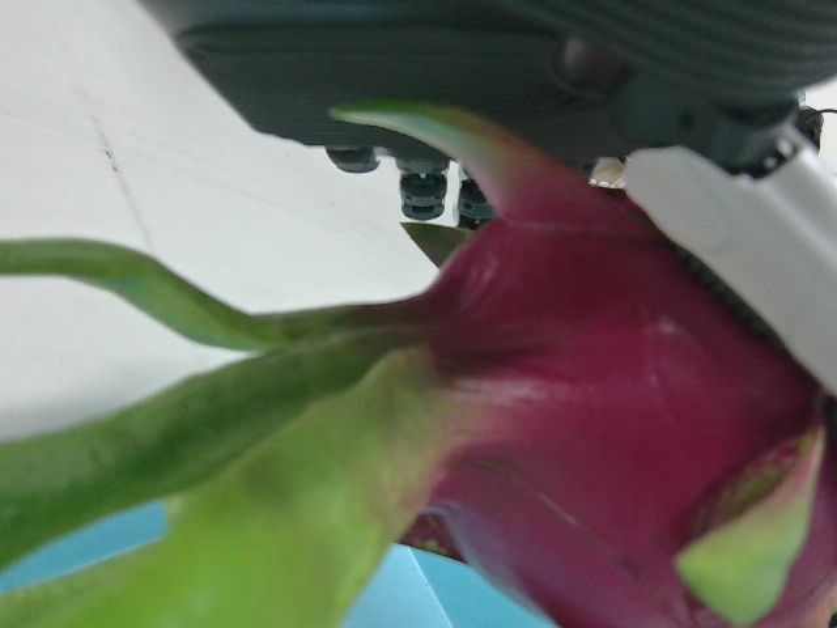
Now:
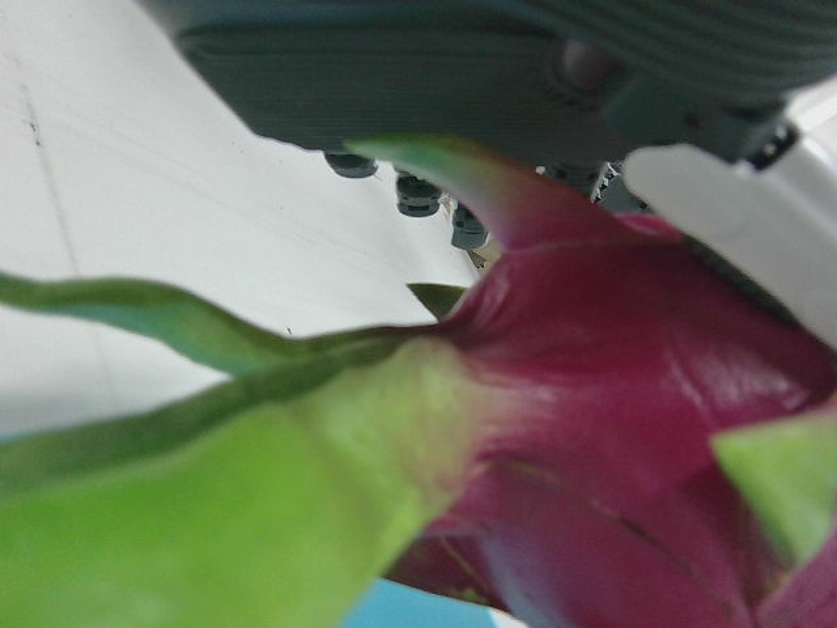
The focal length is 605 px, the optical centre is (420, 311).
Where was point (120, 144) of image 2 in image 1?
[183, 161]
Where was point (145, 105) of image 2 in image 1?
[199, 122]
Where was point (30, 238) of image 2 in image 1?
hidden
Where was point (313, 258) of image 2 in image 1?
[367, 250]
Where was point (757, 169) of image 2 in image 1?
moved
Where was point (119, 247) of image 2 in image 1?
[197, 257]
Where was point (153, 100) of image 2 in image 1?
[205, 116]
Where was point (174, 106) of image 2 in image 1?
[223, 120]
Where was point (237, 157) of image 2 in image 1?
[285, 161]
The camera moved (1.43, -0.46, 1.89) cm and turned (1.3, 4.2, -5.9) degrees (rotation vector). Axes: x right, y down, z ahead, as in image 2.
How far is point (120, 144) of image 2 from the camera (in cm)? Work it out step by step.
Match in image 1: (183, 161)
Lens distortion: small
With the camera's turn undone = (183, 161) rotated by (-1.3, -4.2, 5.9) degrees = (149, 145)
Parallax in x = 149 - 120 = 29 px
Pixels from centre = 149 - 420 = -271 px
Depth = (focal length * move right - pixels from centre * move ahead) / parallax = (605 * 1.43 - (-271) * 1.89) / 29 = (865.15 - (-512.19)) / 29 = 1377.34 / 29 = 47.5 cm
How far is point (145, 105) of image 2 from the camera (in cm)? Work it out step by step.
Match in image 1: (199, 122)
Lens distortion: small
With the camera's turn undone = (199, 122) rotated by (-1.3, -4.2, 5.9) degrees = (170, 107)
Parallax in x = 170 - 145 = 25 px
Pixels from centre = 170 - 420 = -250 px
Depth = (focal length * move right - pixels from centre * move ahead) / parallax = (605 * 1.43 - (-250) * 1.89) / 25 = (865.15 - (-472.5)) / 25 = 1337.65 / 25 = 53.5 cm
